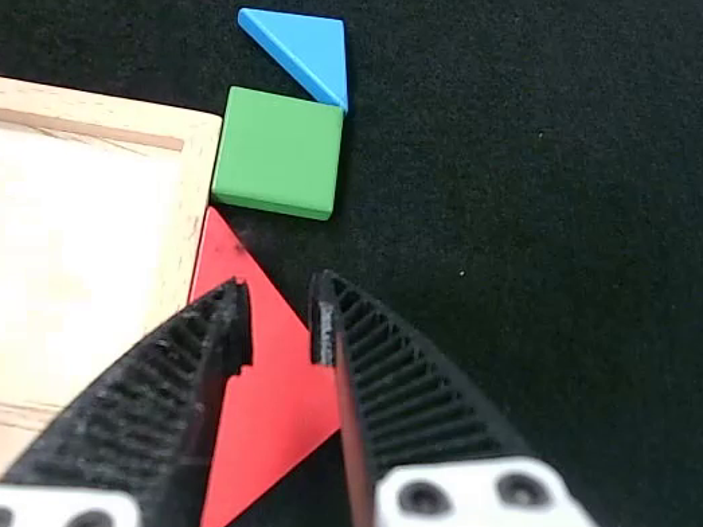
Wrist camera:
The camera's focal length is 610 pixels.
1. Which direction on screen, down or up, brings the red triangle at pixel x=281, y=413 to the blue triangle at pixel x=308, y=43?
up
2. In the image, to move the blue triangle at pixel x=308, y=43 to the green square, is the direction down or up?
down
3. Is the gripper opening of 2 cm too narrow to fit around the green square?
yes
